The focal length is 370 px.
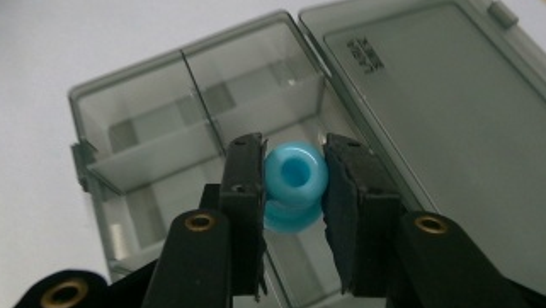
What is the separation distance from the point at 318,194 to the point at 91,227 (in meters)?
0.159

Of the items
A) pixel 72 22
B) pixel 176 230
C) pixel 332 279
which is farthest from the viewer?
pixel 72 22

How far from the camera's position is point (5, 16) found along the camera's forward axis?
0.268 metres

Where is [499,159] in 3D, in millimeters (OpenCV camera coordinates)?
(127, 3, 213)

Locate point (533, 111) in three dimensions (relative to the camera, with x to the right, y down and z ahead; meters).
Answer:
(0.154, -0.025, 0.224)

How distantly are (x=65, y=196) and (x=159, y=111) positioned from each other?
74 millimetres

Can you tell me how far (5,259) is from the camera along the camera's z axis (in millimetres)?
198

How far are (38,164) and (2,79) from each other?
77mm

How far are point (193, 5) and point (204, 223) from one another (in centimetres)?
23.5

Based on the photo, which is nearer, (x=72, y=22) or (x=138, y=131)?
(x=138, y=131)

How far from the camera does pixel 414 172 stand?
20.9 centimetres

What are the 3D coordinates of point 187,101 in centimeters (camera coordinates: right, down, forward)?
(-5.4, -3.4, 23.3)

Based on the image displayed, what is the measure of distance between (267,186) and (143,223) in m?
0.132

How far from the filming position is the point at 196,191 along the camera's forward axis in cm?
21.0

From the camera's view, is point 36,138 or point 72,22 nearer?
point 36,138

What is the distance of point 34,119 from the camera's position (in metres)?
0.232

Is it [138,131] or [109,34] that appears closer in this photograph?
[138,131]

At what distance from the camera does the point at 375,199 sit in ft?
0.237

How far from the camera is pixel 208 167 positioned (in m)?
0.215

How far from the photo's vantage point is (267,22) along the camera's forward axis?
8.32 inches

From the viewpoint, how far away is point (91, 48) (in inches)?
9.97

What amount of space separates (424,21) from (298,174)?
0.199 m

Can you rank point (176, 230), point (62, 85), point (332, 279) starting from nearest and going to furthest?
point (176, 230) < point (332, 279) < point (62, 85)
